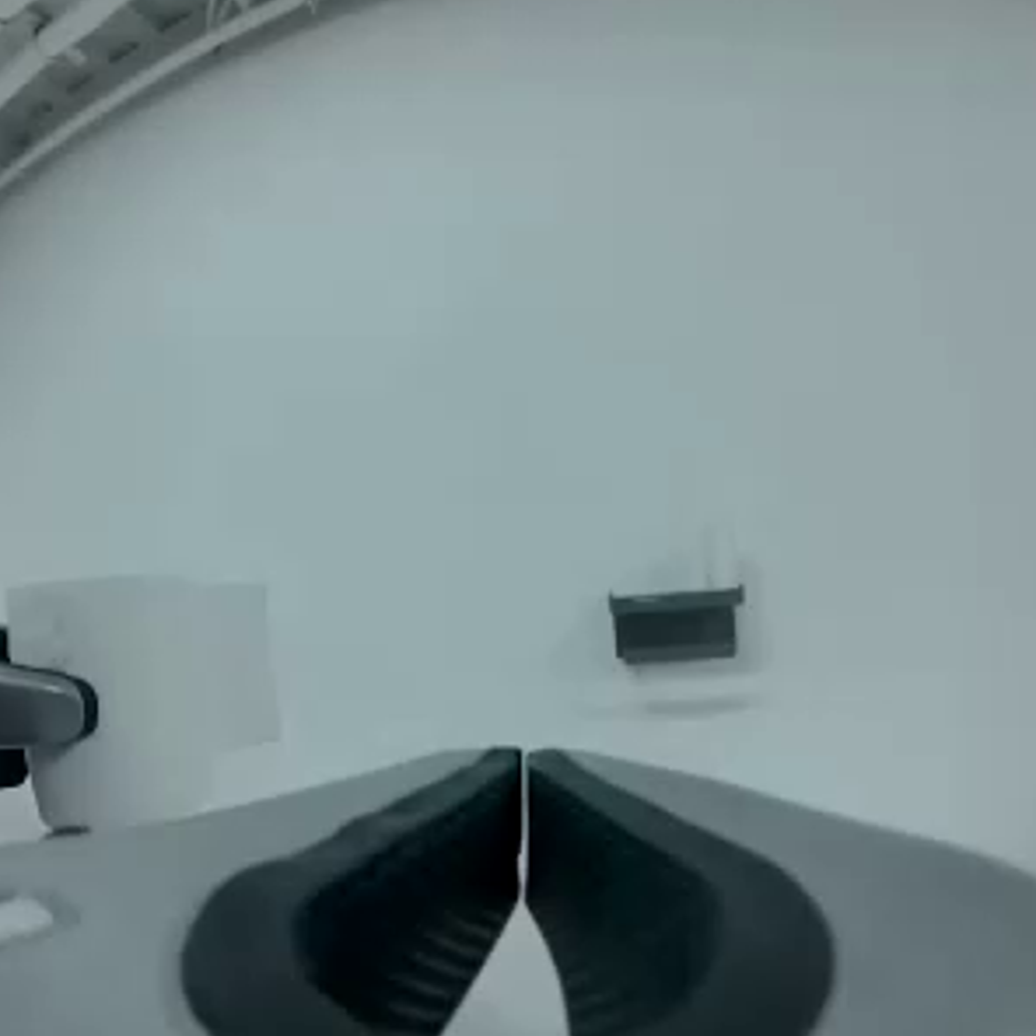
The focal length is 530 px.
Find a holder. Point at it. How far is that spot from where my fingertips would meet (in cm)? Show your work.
Where the fingertips would meet: at (472, 741), depth ~ 10.7 cm
Holder: at (677, 624), depth ~ 69.4 cm
Ahead = object depth - fingertip depth = 69.4 - 10.7 = 58.7 cm
Right of the fingertips ~ 24.4 cm
Down from the fingertips ~ 12.8 cm
Total distance = sqrt(ahead**2 + right**2 + down**2) = sqrt(58.7**2 + 24.4**2 + 12.8**2) = 64.8 cm
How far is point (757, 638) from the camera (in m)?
0.698
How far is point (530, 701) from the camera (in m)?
0.763
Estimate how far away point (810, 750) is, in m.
0.663
